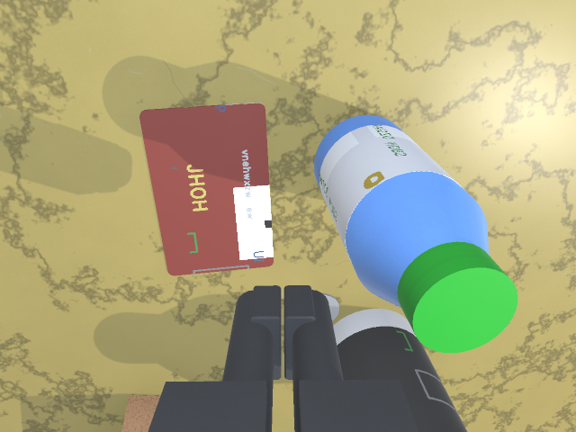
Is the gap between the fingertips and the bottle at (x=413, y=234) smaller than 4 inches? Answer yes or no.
Yes
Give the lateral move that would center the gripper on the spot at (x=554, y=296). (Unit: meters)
0.163 meters to the right
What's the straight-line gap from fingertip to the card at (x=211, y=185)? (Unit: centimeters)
8.5 centimeters
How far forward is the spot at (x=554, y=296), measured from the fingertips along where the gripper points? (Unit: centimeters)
11.1 centimeters
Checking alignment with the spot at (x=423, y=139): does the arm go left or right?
Right
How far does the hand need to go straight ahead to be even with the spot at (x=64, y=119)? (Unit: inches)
2.5 inches
